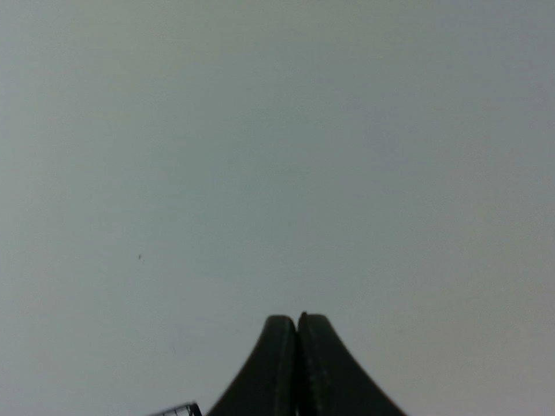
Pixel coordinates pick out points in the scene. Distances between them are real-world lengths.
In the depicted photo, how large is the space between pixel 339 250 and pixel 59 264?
0.965ft

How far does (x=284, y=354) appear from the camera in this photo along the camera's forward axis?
95mm

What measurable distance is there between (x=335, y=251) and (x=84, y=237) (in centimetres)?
26.0

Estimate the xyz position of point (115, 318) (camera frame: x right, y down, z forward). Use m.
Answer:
(-0.172, 0.117, 0.558)

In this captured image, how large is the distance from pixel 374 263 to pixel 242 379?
1.489 ft

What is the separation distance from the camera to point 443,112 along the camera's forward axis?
0.500 meters

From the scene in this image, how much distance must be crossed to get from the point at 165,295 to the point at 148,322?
36mm

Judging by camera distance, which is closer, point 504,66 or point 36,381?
point 504,66

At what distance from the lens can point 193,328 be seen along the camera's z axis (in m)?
0.552

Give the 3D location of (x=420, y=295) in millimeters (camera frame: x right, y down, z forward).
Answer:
(144, 88, 527)

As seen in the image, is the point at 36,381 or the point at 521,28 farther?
the point at 36,381

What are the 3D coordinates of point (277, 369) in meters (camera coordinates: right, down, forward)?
(0.000, 0.028, 0.089)

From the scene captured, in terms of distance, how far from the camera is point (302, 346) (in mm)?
99

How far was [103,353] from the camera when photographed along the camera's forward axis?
56.4cm

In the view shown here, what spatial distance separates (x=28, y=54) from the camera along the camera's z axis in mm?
520

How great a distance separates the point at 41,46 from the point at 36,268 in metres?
0.227

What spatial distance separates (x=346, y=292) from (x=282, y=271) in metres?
0.069

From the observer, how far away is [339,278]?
532 millimetres

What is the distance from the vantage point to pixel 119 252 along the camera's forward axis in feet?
1.800

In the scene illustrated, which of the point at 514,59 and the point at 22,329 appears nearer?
the point at 514,59

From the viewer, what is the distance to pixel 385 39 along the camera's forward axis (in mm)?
495
